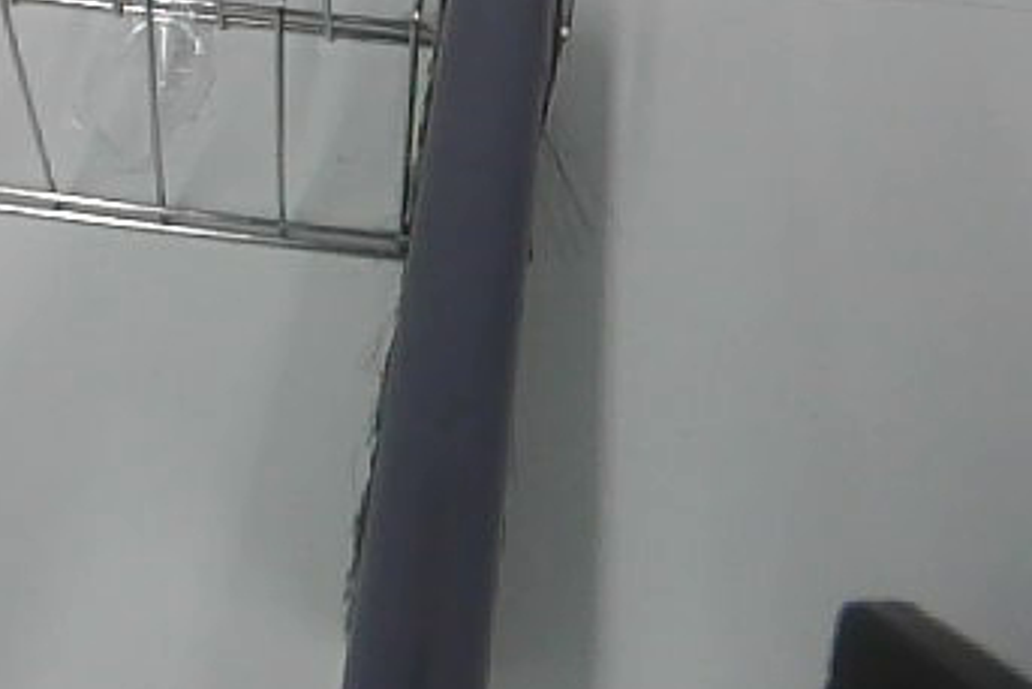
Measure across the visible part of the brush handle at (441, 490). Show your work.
Physical span ≈ 3.0 cm
Endpoints: (368, 483), (503, 497)
Span in pixels = √((503 - 368)² + (497 - 483)²) = 136 px
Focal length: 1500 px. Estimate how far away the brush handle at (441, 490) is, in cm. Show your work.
Distance from the camera = focal length × physical span / span in pixels = 1500 × 3.0 / 136 = 33.1 cm
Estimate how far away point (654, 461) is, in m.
0.441
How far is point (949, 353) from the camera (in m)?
0.457
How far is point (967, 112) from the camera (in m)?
0.497
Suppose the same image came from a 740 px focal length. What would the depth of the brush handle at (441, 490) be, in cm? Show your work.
Distance from the camera = focal length × physical span / span in pixels = 740 × 3.0 / 136 = 16.3 cm
